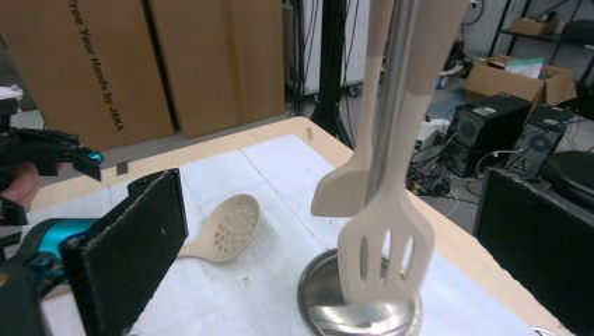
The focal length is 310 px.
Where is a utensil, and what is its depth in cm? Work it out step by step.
Pixel: (230, 227)
Endpoints: (205, 258), (254, 199)
Apparent span = √((254 − 205)² + (258 − 199)²) = 77 px
Physical span ≈ 10.3 cm
Depth = focal length × physical span ÷ apparent span = 310 × 10.3 ÷ 77 = 41.5 cm
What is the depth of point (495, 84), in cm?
221.6
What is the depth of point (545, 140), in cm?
138.0
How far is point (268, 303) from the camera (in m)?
0.365
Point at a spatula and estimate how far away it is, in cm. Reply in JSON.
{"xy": [390, 221], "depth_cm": 25.3}
